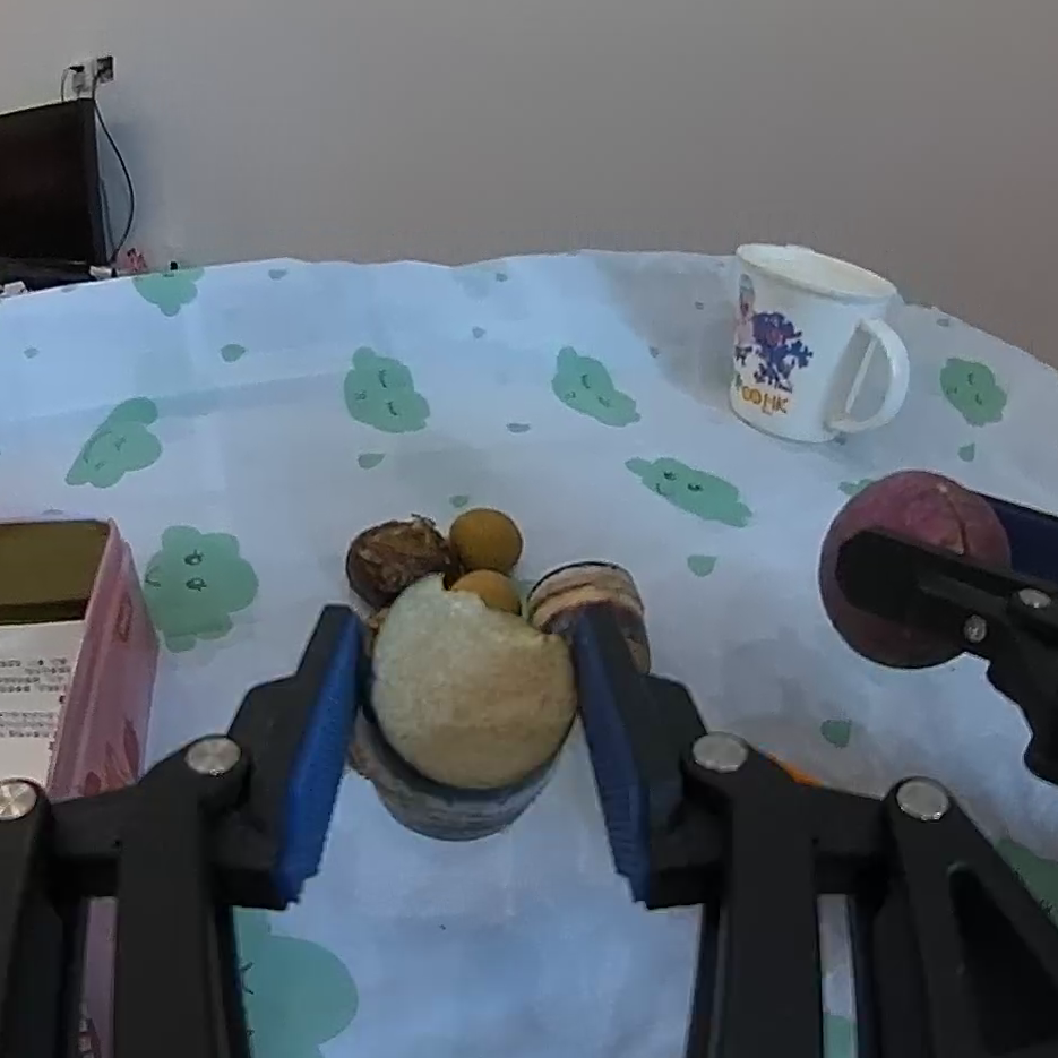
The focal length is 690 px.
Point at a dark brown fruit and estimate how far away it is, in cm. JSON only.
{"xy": [400, 560], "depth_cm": 22.9}
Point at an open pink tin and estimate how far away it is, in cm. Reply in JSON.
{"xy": [114, 648], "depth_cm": 16.5}
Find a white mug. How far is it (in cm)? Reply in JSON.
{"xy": [810, 343], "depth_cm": 33.5}
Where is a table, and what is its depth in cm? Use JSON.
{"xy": [488, 377], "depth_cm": 39.6}
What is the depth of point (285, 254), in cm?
149.6
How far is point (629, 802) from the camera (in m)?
0.07
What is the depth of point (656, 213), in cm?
122.6
